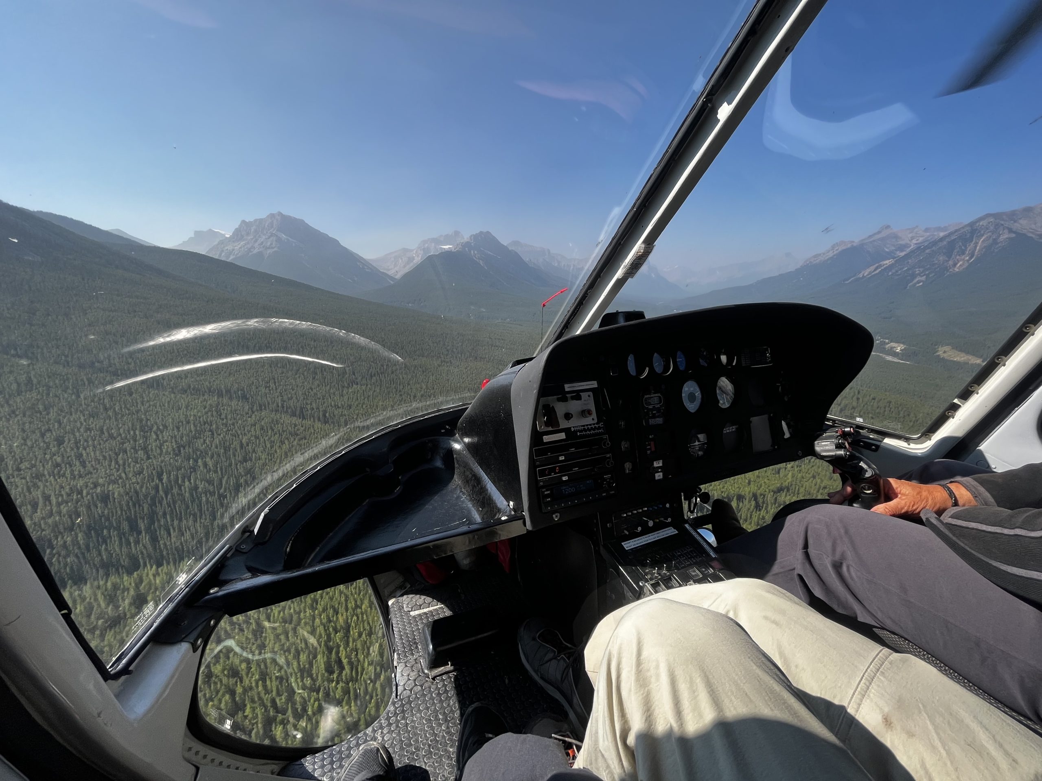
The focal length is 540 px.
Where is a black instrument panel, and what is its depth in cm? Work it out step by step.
Position in the image: (677, 404)
Opposite edges: (518, 454), (871, 341)
Apparent size = sqrt((871 - 518)**2 + (454 - 341)**2) = 371 px
Actual size ~ 85.6 cm
Depth = focal length * actual size / apparent size = 540 * 85.6 / 371 = 124.6 cm
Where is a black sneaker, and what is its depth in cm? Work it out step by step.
Position in the image: (557, 670)
Opposite edges: (526, 621), (588, 721)
Apparent size = sqrt((588 - 526)**2 + (721 - 621)**2) = 118 px
Actual size ~ 24.7 cm
Depth = focal length * actual size / apparent size = 540 * 24.7 / 118 = 113.0 cm
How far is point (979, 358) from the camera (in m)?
1.38
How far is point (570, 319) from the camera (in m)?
1.62
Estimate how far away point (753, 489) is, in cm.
164.2
